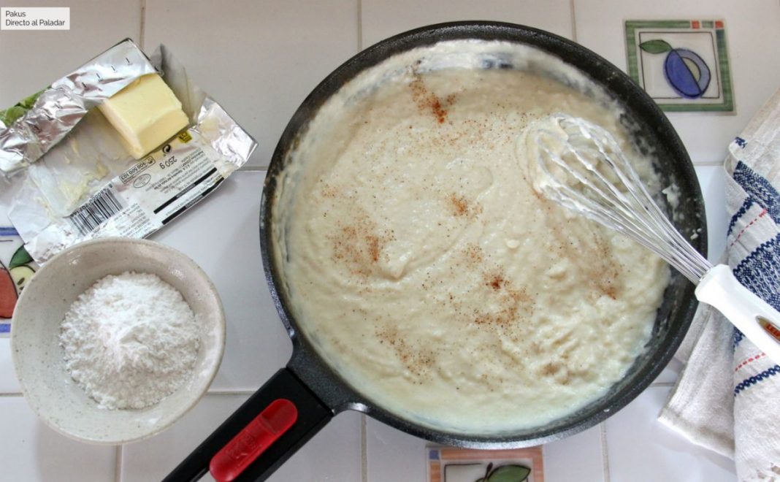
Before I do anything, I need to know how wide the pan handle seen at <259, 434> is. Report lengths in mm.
39 millimeters
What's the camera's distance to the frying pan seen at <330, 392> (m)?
0.561 meters
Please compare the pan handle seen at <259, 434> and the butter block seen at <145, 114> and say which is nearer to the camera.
the pan handle
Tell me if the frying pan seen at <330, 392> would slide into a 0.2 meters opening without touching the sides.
no
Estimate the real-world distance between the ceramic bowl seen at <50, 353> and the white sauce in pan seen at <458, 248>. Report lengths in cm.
26.2 centimeters
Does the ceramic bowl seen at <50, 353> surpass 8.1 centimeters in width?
yes
